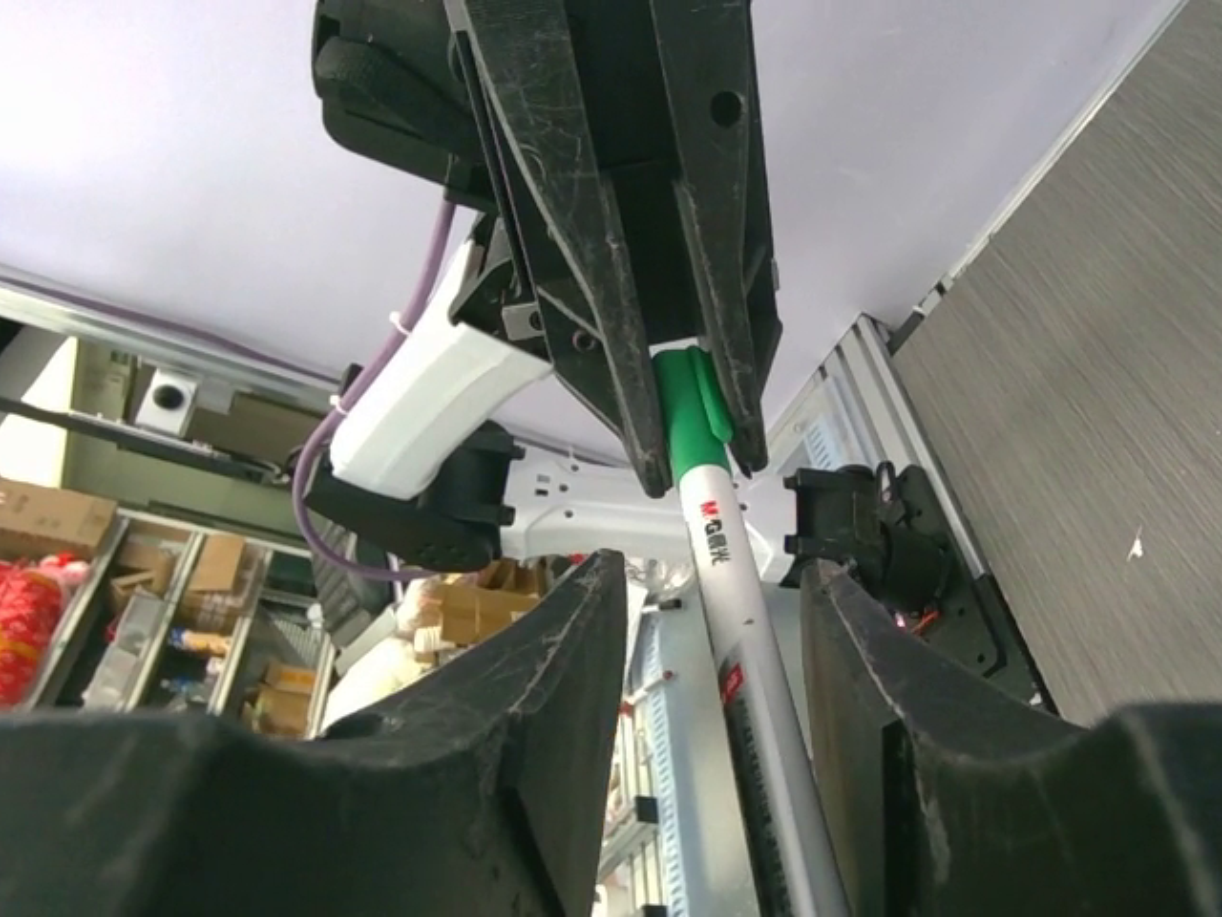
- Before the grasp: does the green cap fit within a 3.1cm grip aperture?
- Yes.
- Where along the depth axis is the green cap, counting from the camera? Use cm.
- Around 17.2cm.
